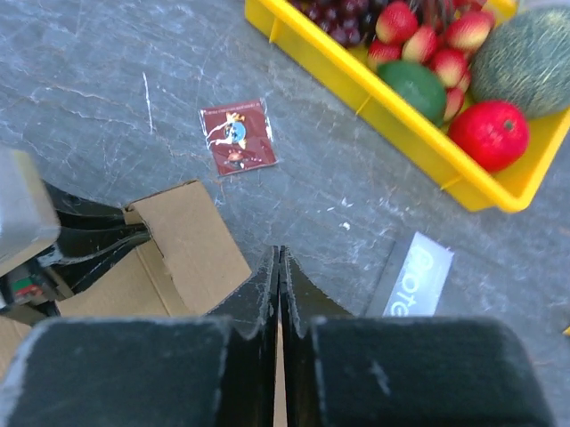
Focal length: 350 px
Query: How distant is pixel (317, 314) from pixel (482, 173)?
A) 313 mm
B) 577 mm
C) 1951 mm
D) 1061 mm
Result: A
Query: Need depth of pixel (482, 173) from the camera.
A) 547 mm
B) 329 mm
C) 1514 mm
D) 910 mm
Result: B
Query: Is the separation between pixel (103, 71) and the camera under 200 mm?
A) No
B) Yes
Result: A
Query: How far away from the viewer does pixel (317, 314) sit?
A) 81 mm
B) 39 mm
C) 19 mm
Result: A
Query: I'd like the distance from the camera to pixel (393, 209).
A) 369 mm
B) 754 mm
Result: A
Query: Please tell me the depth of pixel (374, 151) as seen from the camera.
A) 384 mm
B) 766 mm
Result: A
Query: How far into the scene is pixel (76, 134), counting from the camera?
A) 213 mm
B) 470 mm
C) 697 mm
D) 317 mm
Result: D
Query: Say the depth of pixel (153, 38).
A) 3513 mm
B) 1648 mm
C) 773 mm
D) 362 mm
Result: D
